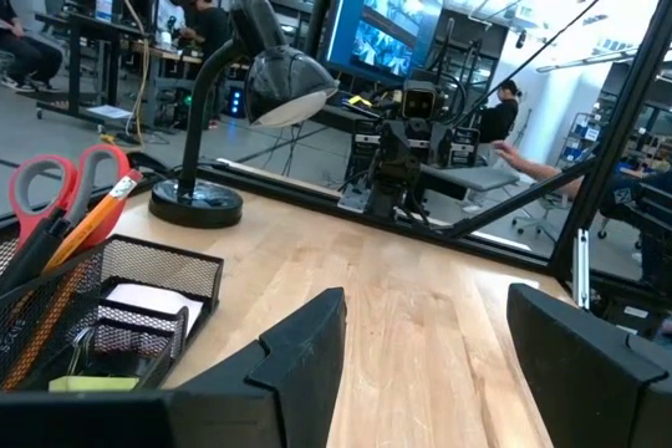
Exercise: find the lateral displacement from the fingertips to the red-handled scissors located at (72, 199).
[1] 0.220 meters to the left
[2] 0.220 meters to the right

1

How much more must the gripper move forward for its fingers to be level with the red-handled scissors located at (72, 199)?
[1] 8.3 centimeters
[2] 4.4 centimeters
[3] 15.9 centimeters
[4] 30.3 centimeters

3

